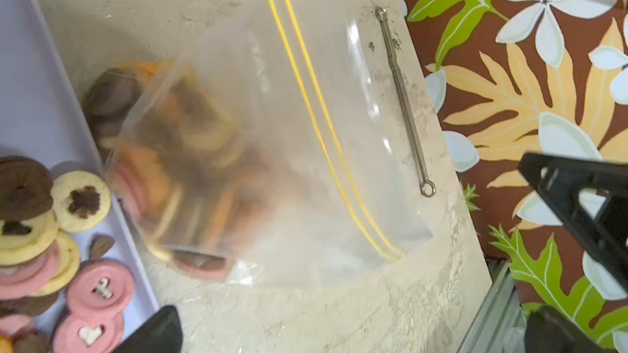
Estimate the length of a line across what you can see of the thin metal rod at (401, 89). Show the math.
True size ~ 24.8 cm
Opposite edges: (380, 7), (429, 196)
Size in pixels = sqrt((429 - 380)**2 + (196 - 7)**2) = 195 px
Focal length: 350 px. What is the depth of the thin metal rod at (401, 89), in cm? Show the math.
Depth = focal length * true size / size in pixels = 350 * 24.8 / 195 = 44.5 cm
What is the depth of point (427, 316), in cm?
40.8
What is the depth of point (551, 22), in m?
0.477
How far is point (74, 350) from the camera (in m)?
0.177
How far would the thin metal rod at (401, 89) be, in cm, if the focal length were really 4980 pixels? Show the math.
Depth = focal length * true size / size in pixels = 4980 * 24.8 / 195 = 633.4 cm
